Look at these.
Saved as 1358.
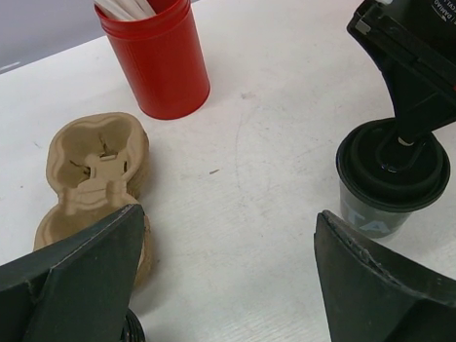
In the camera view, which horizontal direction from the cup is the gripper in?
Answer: right
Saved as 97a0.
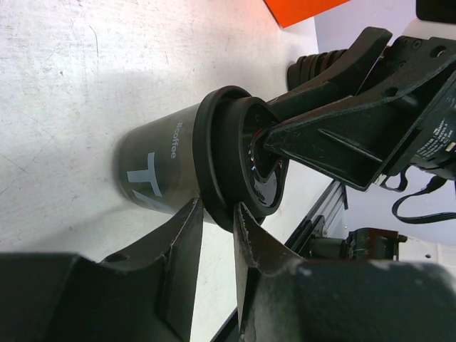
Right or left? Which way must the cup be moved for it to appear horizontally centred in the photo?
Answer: right
